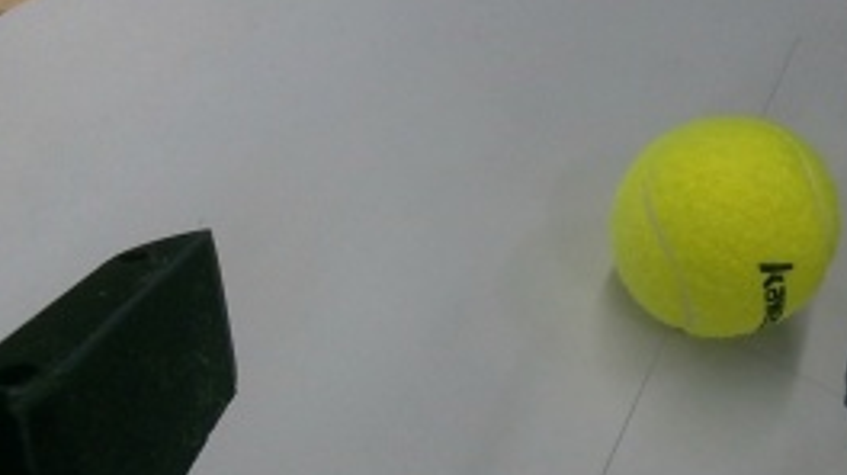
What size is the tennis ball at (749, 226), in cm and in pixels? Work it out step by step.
Real size ≈ 6.3 cm
Edge pixels: (611, 226), (838, 226)
Size in pixels = 838 − 611 = 227 px
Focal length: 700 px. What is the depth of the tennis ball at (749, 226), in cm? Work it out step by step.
Depth = focal length × real size / size in pixels = 700 × 6.3 / 227 = 19.4 cm
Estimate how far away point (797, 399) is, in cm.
22.3
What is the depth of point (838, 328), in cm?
24.1
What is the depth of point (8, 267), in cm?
22.0
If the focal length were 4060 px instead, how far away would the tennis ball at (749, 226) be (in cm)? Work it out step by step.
Depth = focal length × real size / size in pixels = 4060 × 6.3 / 227 = 112.7 cm
